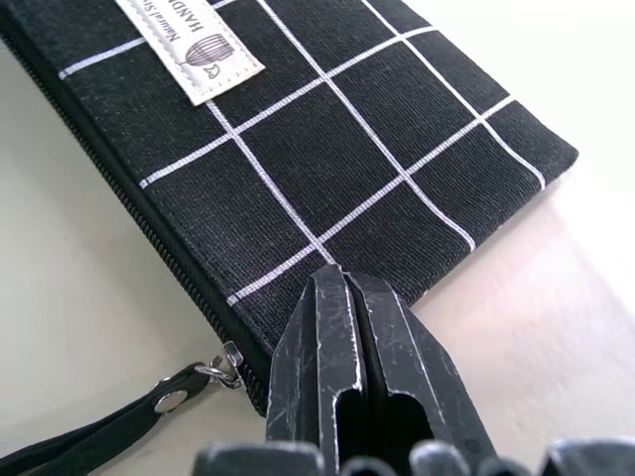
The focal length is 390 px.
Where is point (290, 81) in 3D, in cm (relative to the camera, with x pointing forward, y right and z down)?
(12.3, -0.7, -4.9)

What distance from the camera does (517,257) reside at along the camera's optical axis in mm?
136

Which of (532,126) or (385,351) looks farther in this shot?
(532,126)

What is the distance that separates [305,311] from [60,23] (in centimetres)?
12.1

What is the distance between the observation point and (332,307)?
2.81 inches

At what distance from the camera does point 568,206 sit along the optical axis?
0.146 m

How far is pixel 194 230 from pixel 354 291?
4.6 centimetres

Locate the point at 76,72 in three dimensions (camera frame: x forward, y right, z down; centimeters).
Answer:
(11.3, -6.8, -4.8)

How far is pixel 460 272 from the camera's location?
0.134m

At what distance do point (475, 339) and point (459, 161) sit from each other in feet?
0.186

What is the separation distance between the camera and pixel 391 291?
0.259ft

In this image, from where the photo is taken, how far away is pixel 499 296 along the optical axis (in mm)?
129

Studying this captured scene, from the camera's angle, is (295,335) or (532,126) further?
(532,126)

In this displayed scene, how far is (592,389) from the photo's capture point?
11.9 centimetres

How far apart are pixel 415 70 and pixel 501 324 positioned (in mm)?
89

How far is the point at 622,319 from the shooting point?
0.129 metres

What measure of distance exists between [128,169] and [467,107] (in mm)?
109

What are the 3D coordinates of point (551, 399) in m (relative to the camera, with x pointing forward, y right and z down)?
(0.116, 0.072, 0.049)

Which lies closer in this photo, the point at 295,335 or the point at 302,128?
the point at 295,335

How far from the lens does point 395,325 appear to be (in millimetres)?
69

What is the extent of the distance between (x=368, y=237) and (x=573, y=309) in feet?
0.256
